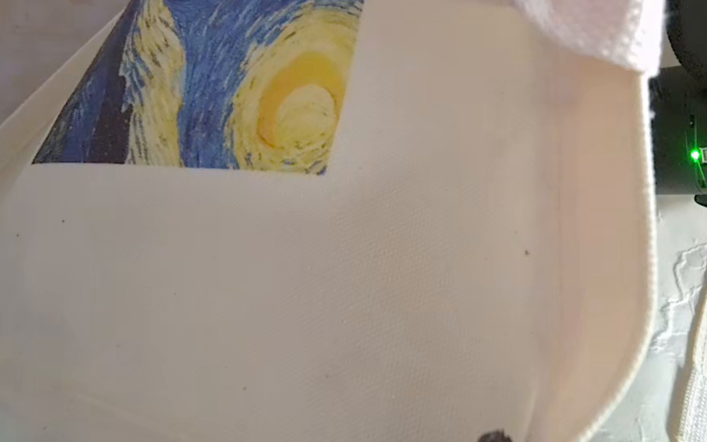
Out of point x=157, y=157 and point x=700, y=65, the one further from the camera is point x=157, y=157.
In camera coordinates, point x=635, y=88 has a depth of 74 mm.
From where the picture was taken, point x=163, y=43 is about 222 mm away.
